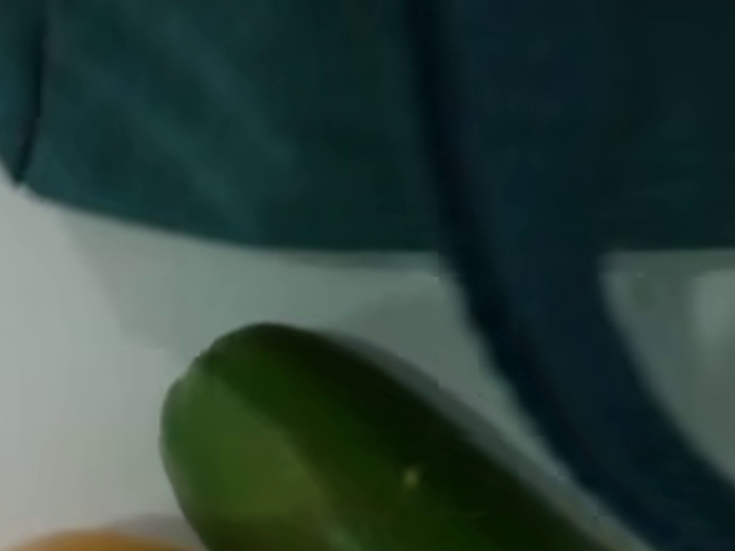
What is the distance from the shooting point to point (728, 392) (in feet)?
0.875

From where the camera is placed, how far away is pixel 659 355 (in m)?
0.268

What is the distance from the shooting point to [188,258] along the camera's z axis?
0.283m

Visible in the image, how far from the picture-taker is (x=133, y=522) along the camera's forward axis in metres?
0.270

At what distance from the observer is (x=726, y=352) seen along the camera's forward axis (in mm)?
268

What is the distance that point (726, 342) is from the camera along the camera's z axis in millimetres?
269

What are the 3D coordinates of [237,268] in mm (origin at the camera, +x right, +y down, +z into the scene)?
(-24, -1, 282)

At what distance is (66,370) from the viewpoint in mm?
278

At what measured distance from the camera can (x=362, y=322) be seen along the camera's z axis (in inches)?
11.00

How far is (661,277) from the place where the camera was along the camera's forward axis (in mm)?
270

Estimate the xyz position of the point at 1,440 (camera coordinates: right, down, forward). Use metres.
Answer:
(-0.065, 0.029, 0.274)

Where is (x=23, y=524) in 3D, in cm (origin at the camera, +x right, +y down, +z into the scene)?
(-6.0, 4.4, 27.0)
